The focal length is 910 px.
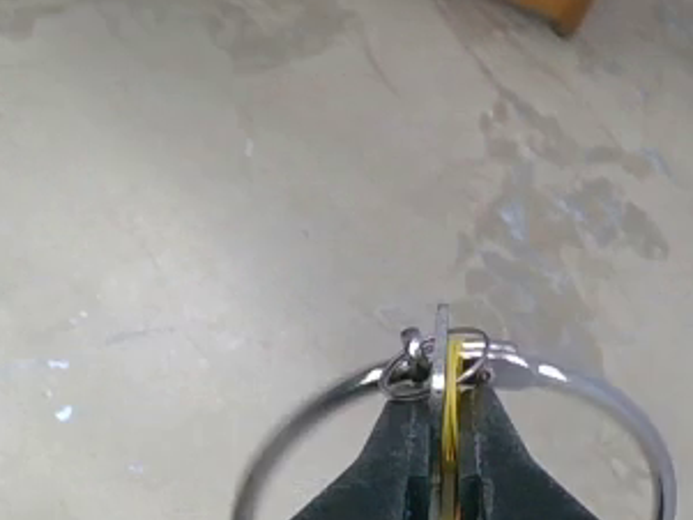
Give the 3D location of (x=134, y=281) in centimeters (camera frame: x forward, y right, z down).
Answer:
(41.8, -9.3, 1.0)

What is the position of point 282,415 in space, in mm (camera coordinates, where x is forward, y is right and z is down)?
(399, -28, 68)

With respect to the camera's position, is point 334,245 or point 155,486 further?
point 334,245

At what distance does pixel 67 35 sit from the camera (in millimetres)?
475

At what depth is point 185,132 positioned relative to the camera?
1.510 ft

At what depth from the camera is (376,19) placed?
0.52 m

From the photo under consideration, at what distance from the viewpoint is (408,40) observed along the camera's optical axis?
516 millimetres

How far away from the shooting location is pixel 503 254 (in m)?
0.46

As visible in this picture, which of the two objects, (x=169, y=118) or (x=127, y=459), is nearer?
(x=127, y=459)

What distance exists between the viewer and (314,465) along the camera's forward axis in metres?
0.39

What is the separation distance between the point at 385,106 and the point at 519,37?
0.10 meters

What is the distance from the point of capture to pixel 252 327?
1.367 ft

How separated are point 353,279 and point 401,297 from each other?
2.5cm

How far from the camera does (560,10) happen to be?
52.1cm

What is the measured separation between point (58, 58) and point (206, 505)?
234 millimetres

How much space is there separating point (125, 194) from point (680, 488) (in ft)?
0.98

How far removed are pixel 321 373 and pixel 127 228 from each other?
0.11 m

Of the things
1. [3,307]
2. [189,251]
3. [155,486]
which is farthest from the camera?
[189,251]

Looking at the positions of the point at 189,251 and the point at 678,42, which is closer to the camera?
the point at 189,251

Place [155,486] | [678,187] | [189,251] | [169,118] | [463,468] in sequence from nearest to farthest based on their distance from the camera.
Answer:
[463,468] → [155,486] → [189,251] → [169,118] → [678,187]

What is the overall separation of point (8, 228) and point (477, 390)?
0.33m

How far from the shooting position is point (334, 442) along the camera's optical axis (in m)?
0.40

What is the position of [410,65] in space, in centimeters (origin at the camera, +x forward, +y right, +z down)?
(50.7, 3.7, -10.7)
